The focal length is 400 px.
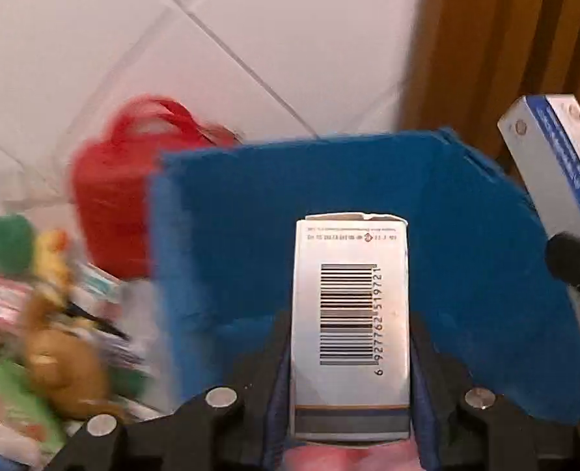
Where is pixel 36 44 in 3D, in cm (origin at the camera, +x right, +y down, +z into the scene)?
(-45.5, -31.7, 53.4)

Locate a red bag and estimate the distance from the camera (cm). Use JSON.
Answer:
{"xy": [120, 184], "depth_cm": 56.3}

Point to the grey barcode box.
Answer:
[351,321]

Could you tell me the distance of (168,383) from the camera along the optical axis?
52.1cm

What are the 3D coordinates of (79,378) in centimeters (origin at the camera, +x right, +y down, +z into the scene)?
(-23.7, 15.8, 37.9)

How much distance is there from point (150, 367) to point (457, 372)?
0.53 m

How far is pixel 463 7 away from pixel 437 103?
19.1 cm

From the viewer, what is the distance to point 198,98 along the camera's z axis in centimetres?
68.2

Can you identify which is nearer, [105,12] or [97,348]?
[97,348]

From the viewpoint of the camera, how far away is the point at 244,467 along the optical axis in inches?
2.57

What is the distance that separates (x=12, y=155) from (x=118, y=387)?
0.51 meters

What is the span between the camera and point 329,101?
0.74 m

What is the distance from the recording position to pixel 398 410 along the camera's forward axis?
0.09m

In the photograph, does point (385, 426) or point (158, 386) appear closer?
point (385, 426)

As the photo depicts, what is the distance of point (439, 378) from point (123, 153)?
582 millimetres

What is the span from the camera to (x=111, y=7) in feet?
1.76

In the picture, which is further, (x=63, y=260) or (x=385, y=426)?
(x=63, y=260)

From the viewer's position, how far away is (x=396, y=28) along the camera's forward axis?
67.1cm

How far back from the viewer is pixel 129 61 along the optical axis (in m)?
0.61
